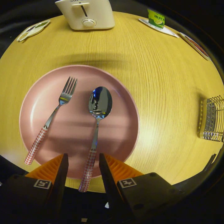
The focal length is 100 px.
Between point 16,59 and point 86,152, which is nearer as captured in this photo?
point 86,152

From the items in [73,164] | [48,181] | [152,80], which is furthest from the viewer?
[152,80]

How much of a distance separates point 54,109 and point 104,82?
0.100 meters

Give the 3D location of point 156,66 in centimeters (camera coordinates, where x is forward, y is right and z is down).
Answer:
(17.4, 9.6, -10.3)

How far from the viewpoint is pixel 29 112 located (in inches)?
5.73

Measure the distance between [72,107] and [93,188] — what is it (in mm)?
191

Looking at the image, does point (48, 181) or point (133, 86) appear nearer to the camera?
point (48, 181)

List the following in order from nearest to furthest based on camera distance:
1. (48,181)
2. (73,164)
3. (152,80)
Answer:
(48,181), (73,164), (152,80)

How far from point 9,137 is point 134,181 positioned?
11.80 inches

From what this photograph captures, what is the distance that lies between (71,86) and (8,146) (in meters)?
0.266

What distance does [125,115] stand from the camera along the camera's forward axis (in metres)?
0.153

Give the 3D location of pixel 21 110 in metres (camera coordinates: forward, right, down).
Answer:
(0.132, -0.161, -0.006)

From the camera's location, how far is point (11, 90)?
0.554 feet

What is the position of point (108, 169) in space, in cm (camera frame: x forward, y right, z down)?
(9.8, 0.0, 7.2)

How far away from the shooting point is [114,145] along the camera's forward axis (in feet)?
0.493

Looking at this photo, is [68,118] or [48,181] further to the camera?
[68,118]

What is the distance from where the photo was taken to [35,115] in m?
0.152

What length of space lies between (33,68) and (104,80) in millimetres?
188

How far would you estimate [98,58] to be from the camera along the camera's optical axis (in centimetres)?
17.7

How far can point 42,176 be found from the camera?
0.063m

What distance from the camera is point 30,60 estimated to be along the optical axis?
17.8 cm

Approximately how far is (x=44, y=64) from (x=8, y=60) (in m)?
0.243

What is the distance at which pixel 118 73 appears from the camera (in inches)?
6.80
